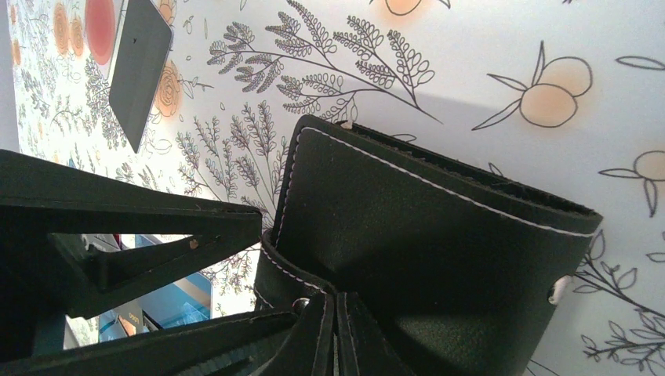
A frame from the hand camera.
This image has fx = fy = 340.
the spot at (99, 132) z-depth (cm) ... 24.9
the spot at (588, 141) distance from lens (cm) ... 6.9
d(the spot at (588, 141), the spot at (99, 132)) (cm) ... 29.2
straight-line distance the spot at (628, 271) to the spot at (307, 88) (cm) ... 9.8
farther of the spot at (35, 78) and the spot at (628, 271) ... spot at (35, 78)
